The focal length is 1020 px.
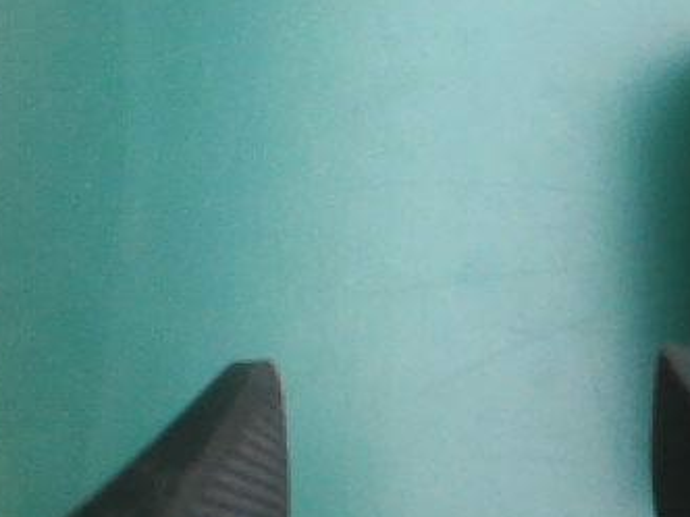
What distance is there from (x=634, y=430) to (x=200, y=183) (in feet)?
0.505

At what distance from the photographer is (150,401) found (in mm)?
304

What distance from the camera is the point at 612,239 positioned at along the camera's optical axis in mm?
330

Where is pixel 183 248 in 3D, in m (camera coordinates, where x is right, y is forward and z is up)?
(-0.047, 0.313, 0.003)

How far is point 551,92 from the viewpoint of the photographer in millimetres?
338

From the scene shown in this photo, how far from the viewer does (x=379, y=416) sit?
311mm

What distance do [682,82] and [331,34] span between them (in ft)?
0.404

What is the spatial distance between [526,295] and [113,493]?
0.796 feet

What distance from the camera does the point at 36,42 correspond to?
1.050 feet

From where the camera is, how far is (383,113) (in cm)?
32.9

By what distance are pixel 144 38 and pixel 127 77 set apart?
0.046 ft

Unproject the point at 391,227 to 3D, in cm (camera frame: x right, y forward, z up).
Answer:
(1.5, 32.2, 1.0)

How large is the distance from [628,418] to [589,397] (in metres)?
0.014

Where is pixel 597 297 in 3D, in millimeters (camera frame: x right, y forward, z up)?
(81, 326, -13)

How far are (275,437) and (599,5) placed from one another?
271 millimetres

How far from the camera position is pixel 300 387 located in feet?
1.016

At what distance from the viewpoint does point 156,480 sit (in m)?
0.094

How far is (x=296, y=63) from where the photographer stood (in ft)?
1.078
